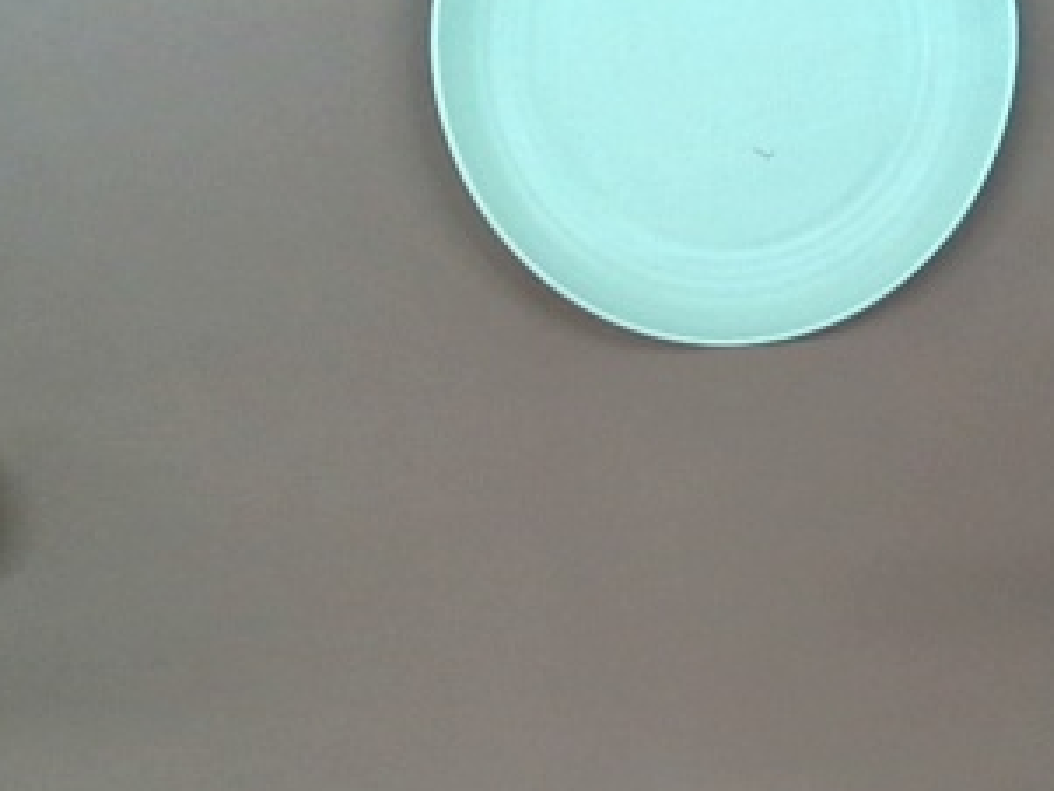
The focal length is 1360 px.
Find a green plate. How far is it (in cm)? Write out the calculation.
Pixel: (726, 5)
Endpoints: (432, 38), (1017, 38)
Size in pixels = 1017 - 432 = 585 px
Physical size ≈ 22.6 cm
Distance = focal length · physical size / size in pixels = 1360 · 22.6 / 585 = 52.5 cm
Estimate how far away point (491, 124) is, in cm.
54.1
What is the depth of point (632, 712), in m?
0.633
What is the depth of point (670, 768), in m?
0.642
